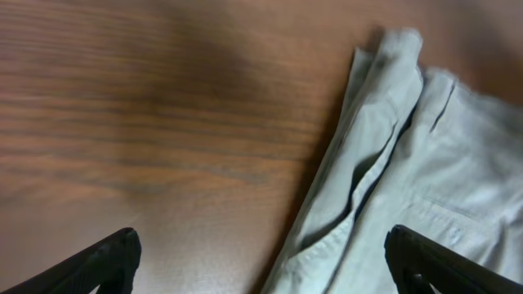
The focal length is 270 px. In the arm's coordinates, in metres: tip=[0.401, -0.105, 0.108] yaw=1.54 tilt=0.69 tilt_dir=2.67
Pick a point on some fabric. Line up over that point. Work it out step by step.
Fabric: at (420, 171)
Spot straight below the gripper: (211, 213)
Error right in the image: about 0.213 m
Error up in the image: about 0.039 m
Image right, in the arm's axes = (cos(yaw), sin(yaw)) = (cos(1.54), sin(1.54)) = (0.031, 1.000)
Image up, in the arm's axes = (-sin(yaw), cos(yaw)) = (-1.000, 0.031)
Move = error right * image right + error up * image up = 0.213 * (0.031, 1.000) + 0.039 * (-1.000, 0.031) = (-0.032, 0.214) m
New position = tip + move = (0.401, -0.105) + (-0.032, 0.214) = (0.369, 0.109) m
Length of the move = sqrt((-0.032)^2 + 0.214^2) = 0.216 m
Lined up before the move (within 0.02 m)? 0.216 >= 0.02, so no
